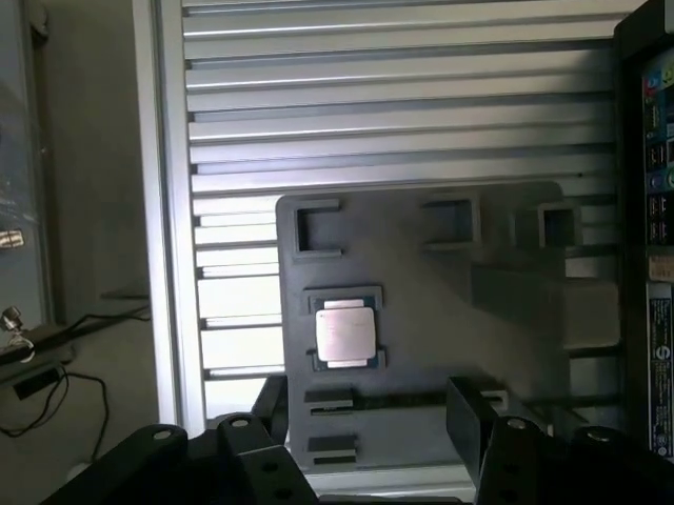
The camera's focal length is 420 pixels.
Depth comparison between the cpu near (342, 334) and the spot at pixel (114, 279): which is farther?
the spot at pixel (114, 279)

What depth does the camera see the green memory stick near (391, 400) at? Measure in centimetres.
30.6 cm

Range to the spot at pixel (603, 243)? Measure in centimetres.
31.8 cm

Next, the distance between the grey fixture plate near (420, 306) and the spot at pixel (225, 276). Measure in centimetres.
15.0 cm

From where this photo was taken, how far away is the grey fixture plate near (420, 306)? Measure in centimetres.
31.1 cm

